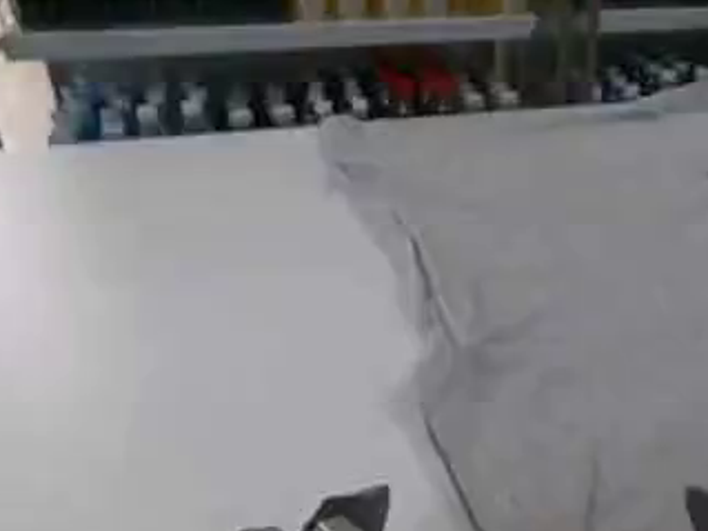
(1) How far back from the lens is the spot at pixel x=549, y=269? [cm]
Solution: 40.7 cm.
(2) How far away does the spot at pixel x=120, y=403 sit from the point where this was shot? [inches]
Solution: It's roughly 13.3 in from the lens.
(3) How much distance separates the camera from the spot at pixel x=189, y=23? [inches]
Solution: It's about 50.7 in away.
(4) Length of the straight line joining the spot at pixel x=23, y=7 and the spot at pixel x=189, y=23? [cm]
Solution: Approximately 25.3 cm.
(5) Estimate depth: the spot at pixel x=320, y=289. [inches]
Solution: Its depth is about 16.0 in.
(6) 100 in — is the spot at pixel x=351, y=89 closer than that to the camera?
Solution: yep
